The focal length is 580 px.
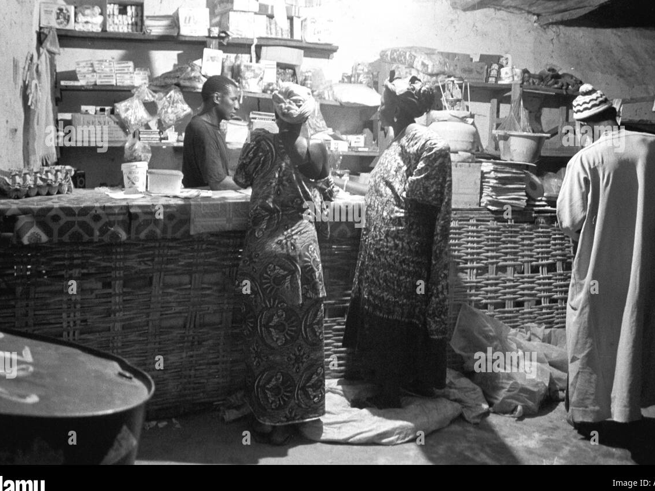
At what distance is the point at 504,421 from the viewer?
11.0 feet

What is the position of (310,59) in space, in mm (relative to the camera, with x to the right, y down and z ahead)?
(-173, -1917, 5982)

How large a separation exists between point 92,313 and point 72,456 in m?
1.73

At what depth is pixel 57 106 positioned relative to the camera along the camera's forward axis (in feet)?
17.3

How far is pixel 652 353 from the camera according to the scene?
9.92ft

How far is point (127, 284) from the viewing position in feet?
9.92

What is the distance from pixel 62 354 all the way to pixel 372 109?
4891 millimetres

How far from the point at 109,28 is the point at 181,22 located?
0.62 m

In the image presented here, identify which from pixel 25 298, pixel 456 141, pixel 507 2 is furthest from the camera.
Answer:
pixel 507 2

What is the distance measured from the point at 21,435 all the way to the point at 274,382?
67.9 inches

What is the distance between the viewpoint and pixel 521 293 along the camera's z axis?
421cm

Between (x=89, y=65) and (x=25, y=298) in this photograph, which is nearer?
(x=25, y=298)

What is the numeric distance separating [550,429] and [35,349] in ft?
8.93

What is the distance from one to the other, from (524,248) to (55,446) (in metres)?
3.59

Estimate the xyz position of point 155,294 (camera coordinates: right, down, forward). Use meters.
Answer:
(-0.90, 0.26, 3.07)

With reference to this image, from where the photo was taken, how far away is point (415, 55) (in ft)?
18.9

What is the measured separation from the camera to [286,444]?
2949mm

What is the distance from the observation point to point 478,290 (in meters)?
4.05

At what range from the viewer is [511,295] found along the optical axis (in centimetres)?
417

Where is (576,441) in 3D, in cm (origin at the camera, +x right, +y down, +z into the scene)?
(134, 106, 313)

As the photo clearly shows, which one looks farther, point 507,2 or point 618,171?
point 507,2

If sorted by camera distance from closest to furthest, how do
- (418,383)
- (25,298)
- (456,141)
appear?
(25,298), (418,383), (456,141)

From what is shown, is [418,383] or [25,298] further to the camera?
[418,383]
